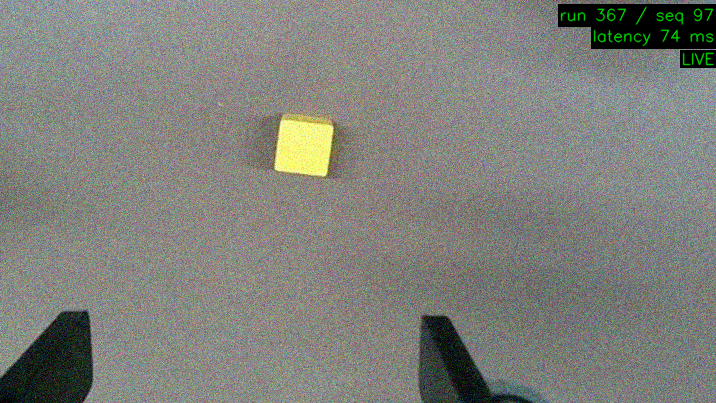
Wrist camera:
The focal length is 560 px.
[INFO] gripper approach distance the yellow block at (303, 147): 36cm.
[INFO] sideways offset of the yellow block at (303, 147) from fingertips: 2cm right.
